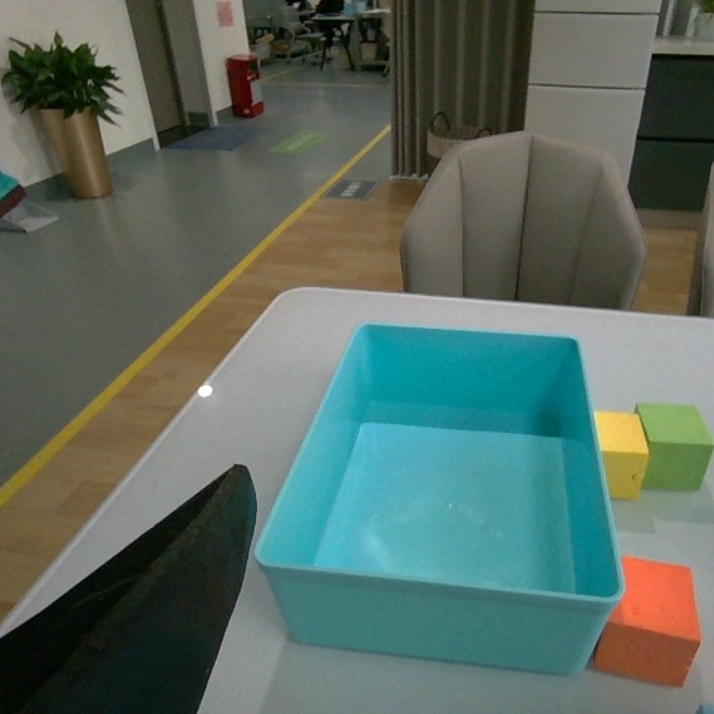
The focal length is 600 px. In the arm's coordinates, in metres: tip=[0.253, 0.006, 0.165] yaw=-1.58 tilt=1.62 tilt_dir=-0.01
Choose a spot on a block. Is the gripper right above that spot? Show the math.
Block: pixel (649, 643)
Where the gripper would land: below the image
Gap right in the image ≈ 0.146 m
Gap up in the image ≈ 0.188 m
Image right, in the arm's axes = (cos(yaw), sin(yaw)) = (cos(-1.58), sin(-1.58)) = (-0.009, -1.000)
Image up, in the arm's axes = (-sin(yaw), cos(yaw)) = (1.000, -0.009)
Move = gap right × image right + gap up × image up = 0.146 × (-0.009, -1.000) + 0.188 × (1.000, -0.009) = (0.187, -0.148) m
Goal = tip + move = (0.253, 0.006) + (0.187, -0.148) = (0.440, -0.142) m
Distance to move = √(0.187² + (-0.148)²) = 0.238 m
Lined up (within 0.02 m)? 0.238 ≥ 0.02, so no
